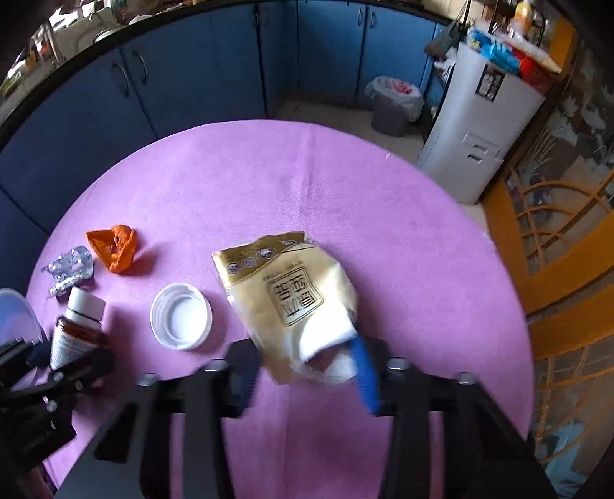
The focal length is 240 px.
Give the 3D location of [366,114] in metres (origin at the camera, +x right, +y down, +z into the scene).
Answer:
(0.369, -0.909, 1.224)

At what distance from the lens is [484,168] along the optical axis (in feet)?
2.356

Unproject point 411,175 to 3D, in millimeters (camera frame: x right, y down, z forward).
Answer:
(88, -72, 176)

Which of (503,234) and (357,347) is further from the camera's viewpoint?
(503,234)

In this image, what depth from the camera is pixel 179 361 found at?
4.51 inches

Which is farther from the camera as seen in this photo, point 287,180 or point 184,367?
point 287,180

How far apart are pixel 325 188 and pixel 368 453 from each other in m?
0.177

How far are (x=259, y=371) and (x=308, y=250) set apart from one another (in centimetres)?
6.2

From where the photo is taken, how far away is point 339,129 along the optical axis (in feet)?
3.750

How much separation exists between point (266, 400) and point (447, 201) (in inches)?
7.61

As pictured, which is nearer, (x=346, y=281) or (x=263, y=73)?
(x=346, y=281)

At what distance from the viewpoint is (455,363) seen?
11.3 cm

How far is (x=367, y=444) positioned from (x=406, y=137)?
141.5cm

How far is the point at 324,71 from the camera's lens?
1045 mm

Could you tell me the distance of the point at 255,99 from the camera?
918 mm

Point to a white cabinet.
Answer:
[479, 131]

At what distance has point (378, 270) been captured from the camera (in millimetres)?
140

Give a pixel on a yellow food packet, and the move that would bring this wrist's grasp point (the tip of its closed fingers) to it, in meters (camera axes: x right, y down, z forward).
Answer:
(291, 291), offset (-0.008, -0.023, -0.024)

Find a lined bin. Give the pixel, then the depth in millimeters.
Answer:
(393,101), 923 millimeters

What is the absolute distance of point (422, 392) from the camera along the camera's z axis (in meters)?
0.060
